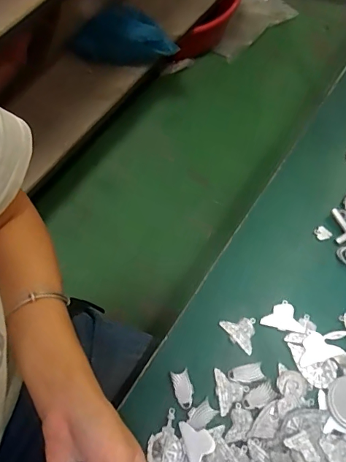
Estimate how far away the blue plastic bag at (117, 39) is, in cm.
119.1
